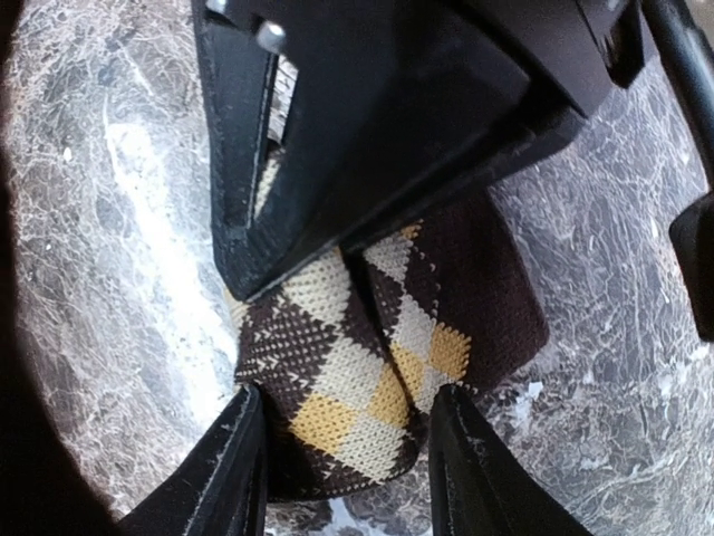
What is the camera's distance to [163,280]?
0.109m

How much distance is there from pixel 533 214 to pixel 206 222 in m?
0.108

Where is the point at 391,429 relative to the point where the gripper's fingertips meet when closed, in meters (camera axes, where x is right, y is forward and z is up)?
(0.009, 0.000, -0.006)

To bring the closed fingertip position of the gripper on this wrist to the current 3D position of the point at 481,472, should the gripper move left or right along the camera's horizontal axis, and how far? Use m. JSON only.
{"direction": "right", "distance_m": 0.019}

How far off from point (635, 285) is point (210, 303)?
157mm

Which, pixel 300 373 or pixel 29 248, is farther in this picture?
pixel 29 248

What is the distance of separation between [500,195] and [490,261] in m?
0.030

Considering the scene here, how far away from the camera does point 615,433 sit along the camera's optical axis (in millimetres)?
118

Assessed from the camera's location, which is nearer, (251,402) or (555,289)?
(251,402)

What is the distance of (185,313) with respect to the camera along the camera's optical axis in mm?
109

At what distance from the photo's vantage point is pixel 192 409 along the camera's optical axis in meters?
0.107

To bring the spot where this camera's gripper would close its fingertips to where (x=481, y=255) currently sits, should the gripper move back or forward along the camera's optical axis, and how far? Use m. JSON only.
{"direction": "forward", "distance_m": 0.023}

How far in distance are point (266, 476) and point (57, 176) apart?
0.399 feet

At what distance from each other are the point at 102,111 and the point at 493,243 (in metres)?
0.140

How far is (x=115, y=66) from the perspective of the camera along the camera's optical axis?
112mm

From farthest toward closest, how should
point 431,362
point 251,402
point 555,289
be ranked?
1. point 555,289
2. point 431,362
3. point 251,402

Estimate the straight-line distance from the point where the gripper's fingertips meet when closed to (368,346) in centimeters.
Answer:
1.4

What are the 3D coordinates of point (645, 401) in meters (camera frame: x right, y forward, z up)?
(0.126, 0.120, -0.056)

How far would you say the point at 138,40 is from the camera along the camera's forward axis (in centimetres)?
11.4

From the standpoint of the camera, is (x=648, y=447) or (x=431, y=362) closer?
(x=431, y=362)

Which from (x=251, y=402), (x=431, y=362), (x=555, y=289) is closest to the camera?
(x=251, y=402)

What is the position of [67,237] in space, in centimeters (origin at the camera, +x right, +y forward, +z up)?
(-9.5, 10.7, 1.1)

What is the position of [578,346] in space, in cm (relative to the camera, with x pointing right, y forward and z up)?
(8.4, 11.9, -2.8)

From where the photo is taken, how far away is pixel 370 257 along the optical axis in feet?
0.315

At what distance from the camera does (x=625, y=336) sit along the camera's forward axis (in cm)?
12.1

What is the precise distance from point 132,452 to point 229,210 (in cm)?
9.1

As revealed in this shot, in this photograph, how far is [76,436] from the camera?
0.103m
